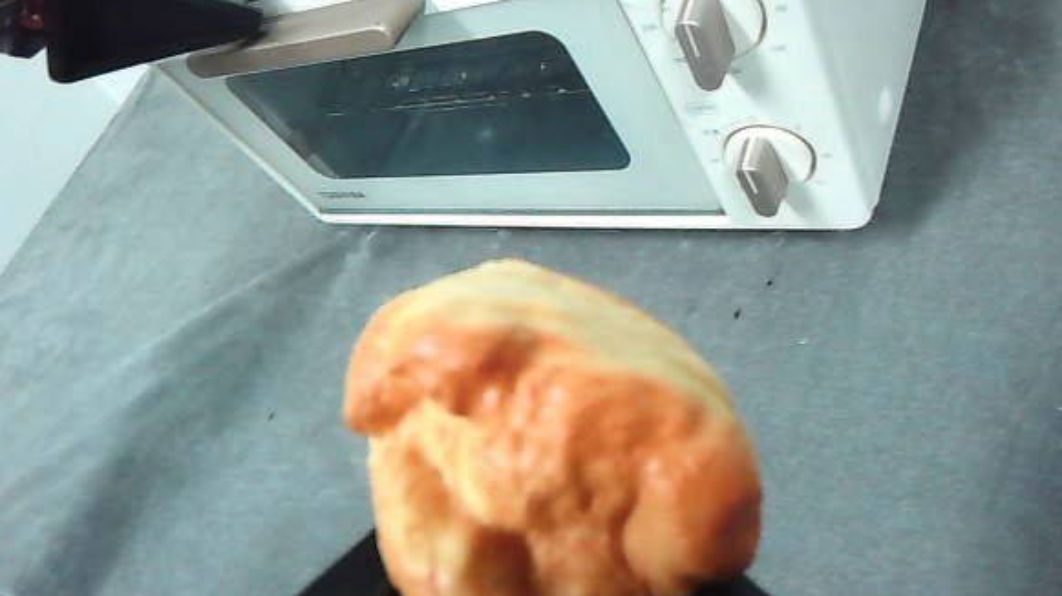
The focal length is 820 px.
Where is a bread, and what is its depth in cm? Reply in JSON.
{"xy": [558, 476], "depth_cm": 7.9}
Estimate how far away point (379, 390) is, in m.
0.09
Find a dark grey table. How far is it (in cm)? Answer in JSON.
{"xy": [953, 430], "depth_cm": 32.8}
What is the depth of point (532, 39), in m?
0.34
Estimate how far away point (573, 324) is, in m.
0.09
